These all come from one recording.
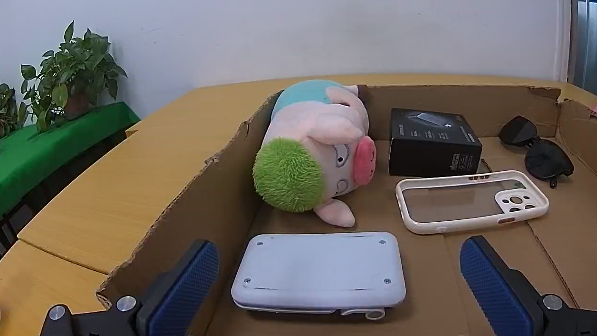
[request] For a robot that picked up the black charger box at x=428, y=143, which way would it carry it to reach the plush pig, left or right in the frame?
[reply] left
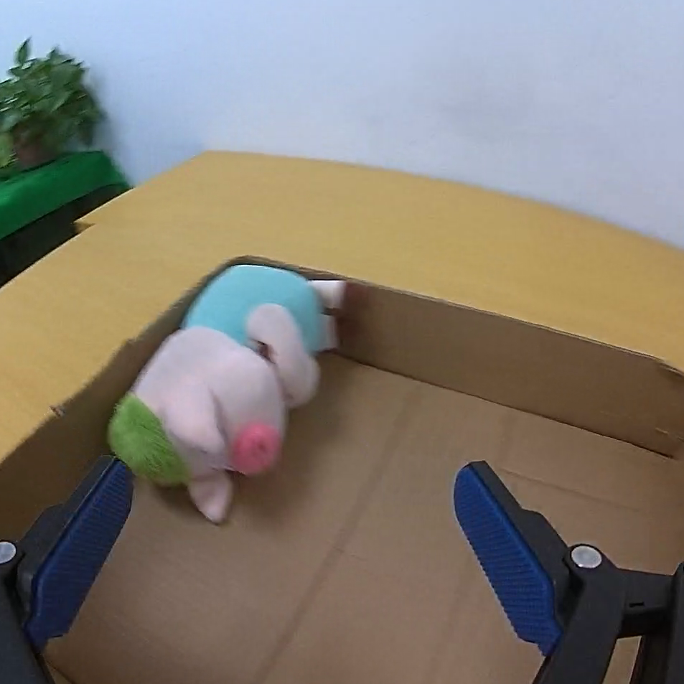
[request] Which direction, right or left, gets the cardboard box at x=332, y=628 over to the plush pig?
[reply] left
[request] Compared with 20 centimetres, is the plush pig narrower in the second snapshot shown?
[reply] Yes.
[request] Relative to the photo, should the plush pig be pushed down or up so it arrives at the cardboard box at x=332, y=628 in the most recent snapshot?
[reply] down
